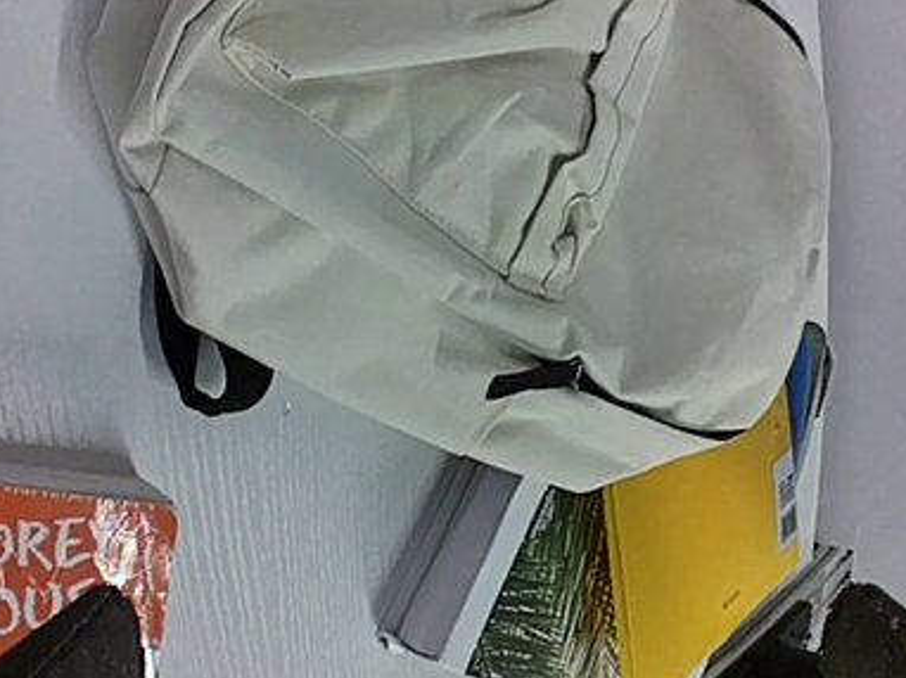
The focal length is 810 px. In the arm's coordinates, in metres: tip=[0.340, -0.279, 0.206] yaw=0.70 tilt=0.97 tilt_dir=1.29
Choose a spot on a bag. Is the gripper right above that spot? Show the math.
Bag: at (473, 148)
Going straight down, the gripper lands at: (10, 401)
Offset right in the image ≈ 0.158 m
Offset up in the image ≈ 0.089 m
Image right, in the arm's axes = (cos(yaw), sin(yaw)) = (cos(0.70), sin(0.70)) = (0.765, 0.644)
Image up, in the arm's axes = (-sin(yaw), cos(yaw)) = (-0.644, 0.765)
Move = offset right * image right + offset up * image up = 0.158 * (0.765, 0.644) + 0.089 * (-0.644, 0.765) = (0.064, 0.170) m
New position = tip + move = (0.340, -0.279) + (0.064, 0.170) = (0.404, -0.109) m
Distance to move = sqrt(0.064^2 + 0.170^2) = 0.182 m
Lined up (within 0.02 m)? 0.182 >= 0.02, so no
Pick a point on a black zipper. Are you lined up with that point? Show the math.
Black zipper: at (551, 373)
Going straight down, the gripper lands at: (10, 401)
Offset right in the image ≈ 0.186 m
Offset up in the image ≈ 0.000 m
Image right, in the arm's axes = (cos(yaw), sin(yaw)) = (cos(0.70), sin(0.70)) = (0.765, 0.644)
Image up, in the arm's axes = (-sin(yaw), cos(yaw)) = (-0.644, 0.765)
Move = offset right * image right + offset up * image up = 0.186 * (0.765, 0.644) + 0.000 * (-0.644, 0.765) = (0.142, 0.120) m
New position = tip + move = (0.340, -0.279) + (0.142, 0.120) = (0.482, -0.159) m
Distance to move = sqrt(0.142^2 + 0.120^2) = 0.186 m
Lined up (within 0.02 m)? 0.186 >= 0.02, so no
